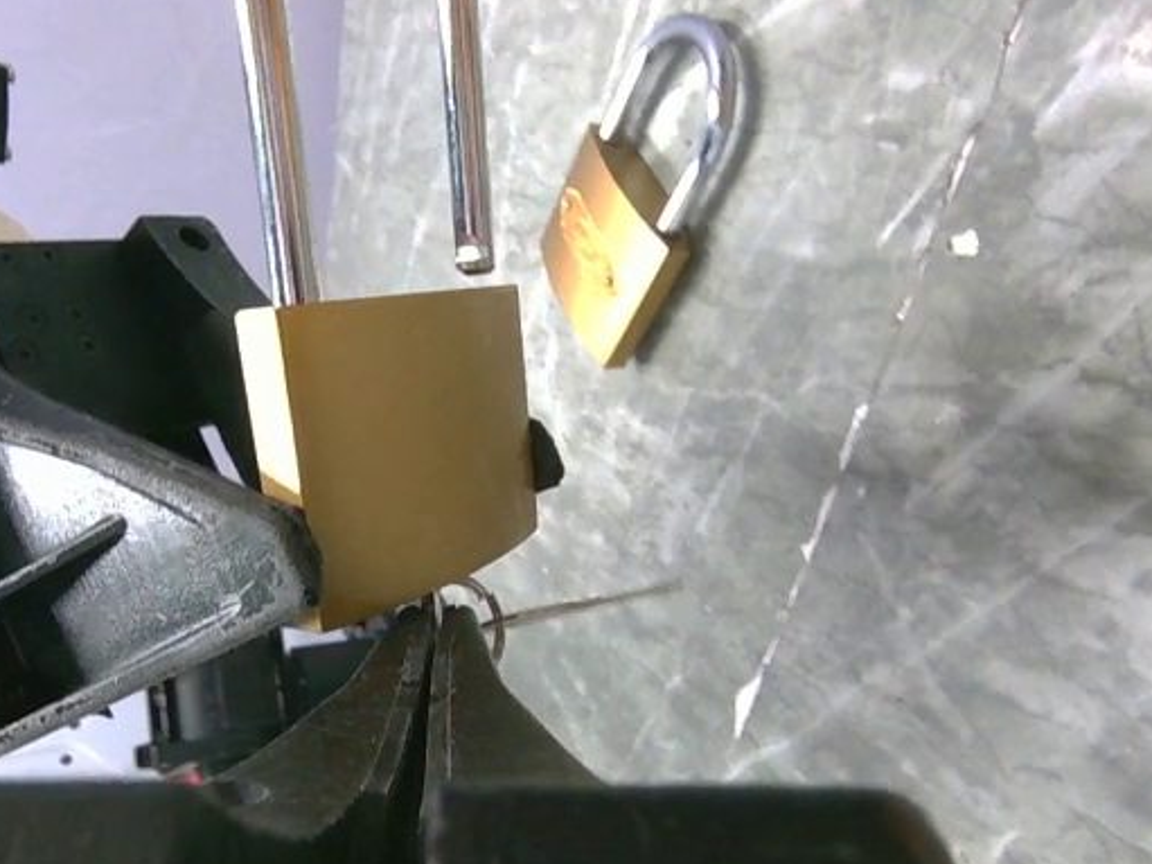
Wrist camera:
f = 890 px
> The padlock at [618, 233] — real length, in millimetres? A rough figure will do. Just the number.
101
> Can you tell how far the padlock at [618, 233] is from the camera, in millimetres? A rough figure will do. Just the number.
280
